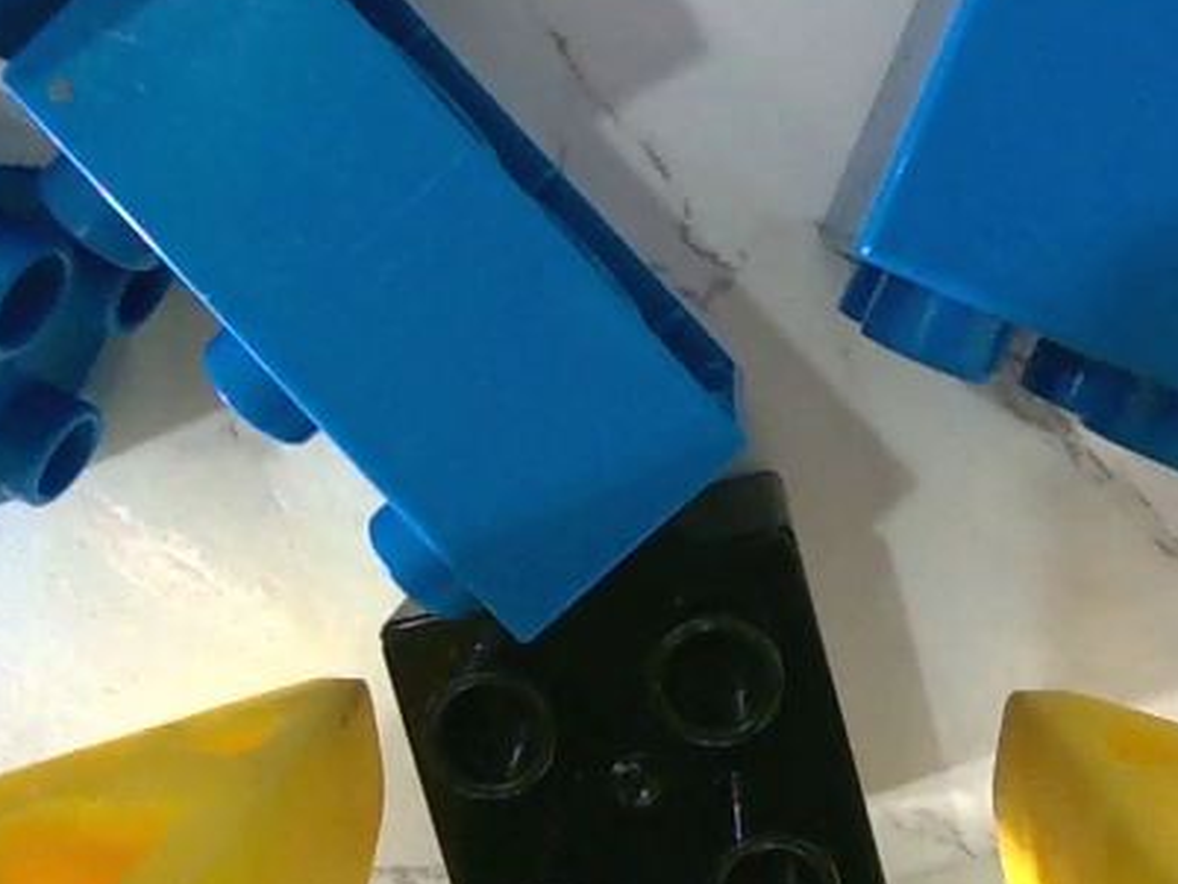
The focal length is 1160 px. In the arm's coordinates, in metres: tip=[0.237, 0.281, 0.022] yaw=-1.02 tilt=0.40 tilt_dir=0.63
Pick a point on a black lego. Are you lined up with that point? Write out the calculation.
Black lego: at (641, 765)
Spot straight below the gripper: (691, 746)
Offset right in the image ≈ -0.003 m
Offset up in the image ≈ 0.003 m
Image right, in the arm's axes = (cos(yaw), sin(yaw)) = (cos(-1.02), sin(-1.02)) = (0.523, -0.852)
Image up, in the arm's axes = (-sin(yaw), cos(yaw)) = (0.852, 0.523)
Move = offset right × image right + offset up × image up = -0.003 × (0.523, -0.852) + 0.003 × (0.852, 0.523) = (0.001, 0.004) m
Target = tip + move = (0.237, 0.281) + (0.001, 0.004) = (0.238, 0.285) m
Distance to move = √(0.001² + 0.004²) = 0.004 m
Lined up (within 0.02 m)? 0.004 < 0.02, so yes
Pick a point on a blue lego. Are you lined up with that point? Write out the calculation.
Blue lego: at (377, 262)
Spot straight below the gripper: (691, 746)
Offset right in the image ≈ -0.019 m
Offset up in the image ≈ 0.038 m
Image right, in the arm's axes = (cos(yaw), sin(yaw)) = (cos(-1.02), sin(-1.02)) = (0.523, -0.852)
Image up, in the arm's axes = (-sin(yaw), cos(yaw)) = (0.852, 0.523)
Move = offset right × image right + offset up × image up = -0.019 × (0.523, -0.852) + 0.038 × (0.852, 0.523) = (0.022, 0.036) m
Target = tip + move = (0.237, 0.281) + (0.022, 0.036) = (0.259, 0.317) m
Distance to move = √(0.022² + 0.036²) = 0.042 m
Lined up (within 0.02 m)? 0.042 ≥ 0.02, so no
